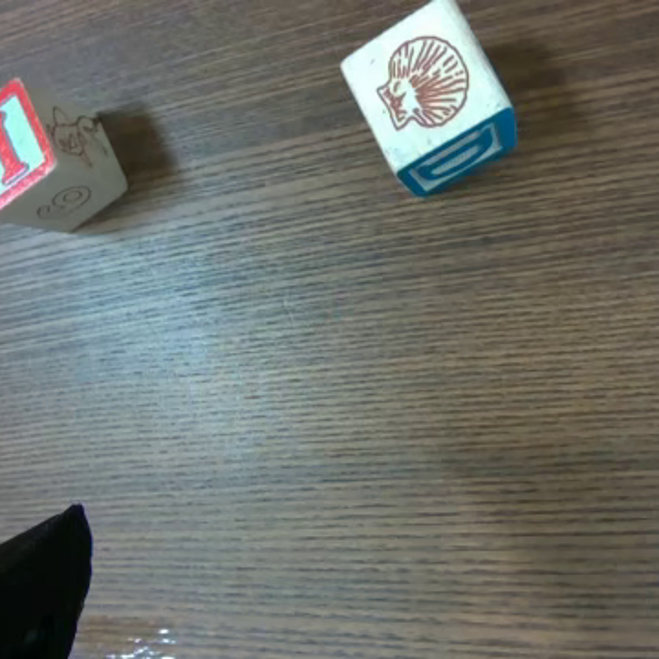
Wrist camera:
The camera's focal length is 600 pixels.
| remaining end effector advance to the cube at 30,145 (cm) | 10 |
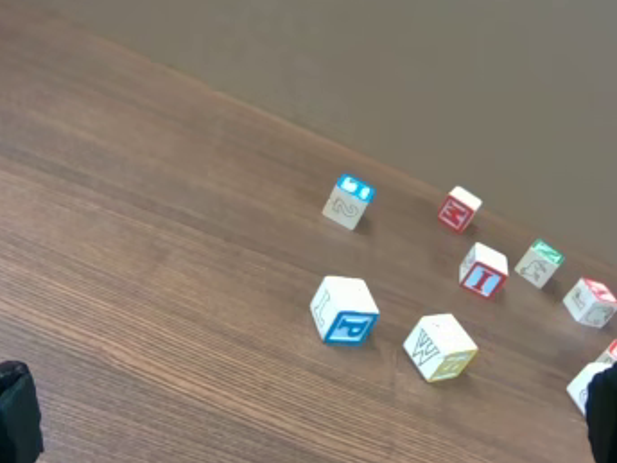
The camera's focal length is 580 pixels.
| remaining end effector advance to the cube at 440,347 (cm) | 21 |
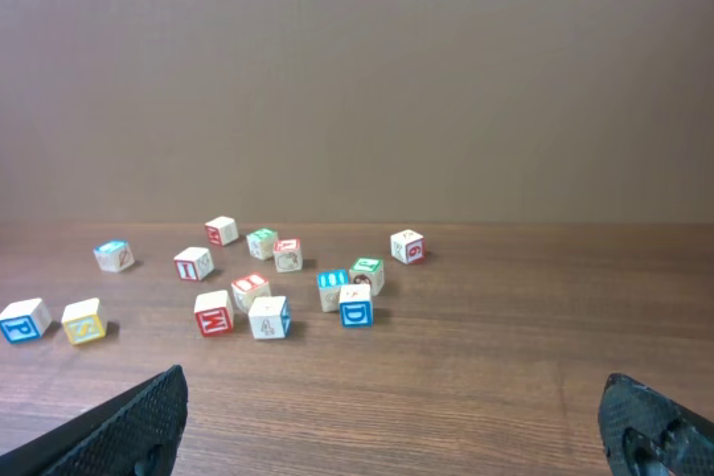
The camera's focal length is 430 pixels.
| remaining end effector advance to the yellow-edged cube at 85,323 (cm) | 27 |
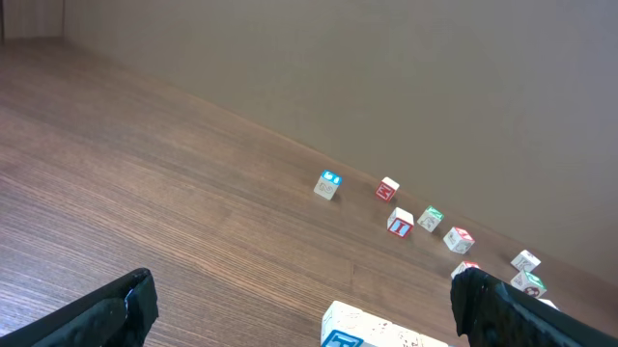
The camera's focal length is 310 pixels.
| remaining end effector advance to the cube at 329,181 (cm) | 36 |
